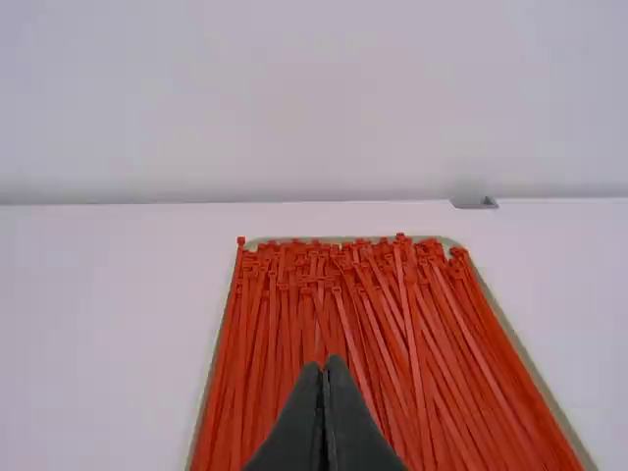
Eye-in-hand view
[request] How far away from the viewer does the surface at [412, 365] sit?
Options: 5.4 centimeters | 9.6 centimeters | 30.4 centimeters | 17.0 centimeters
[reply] 30.4 centimeters
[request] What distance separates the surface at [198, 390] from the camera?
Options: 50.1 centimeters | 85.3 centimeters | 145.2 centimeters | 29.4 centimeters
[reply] 29.4 centimeters
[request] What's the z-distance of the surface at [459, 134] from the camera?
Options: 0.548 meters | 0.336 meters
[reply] 0.548 meters
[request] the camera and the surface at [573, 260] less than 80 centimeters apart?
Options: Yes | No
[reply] Yes
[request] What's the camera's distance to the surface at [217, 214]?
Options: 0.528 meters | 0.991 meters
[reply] 0.528 meters
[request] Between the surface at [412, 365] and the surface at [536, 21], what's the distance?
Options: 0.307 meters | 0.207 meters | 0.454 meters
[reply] 0.454 meters
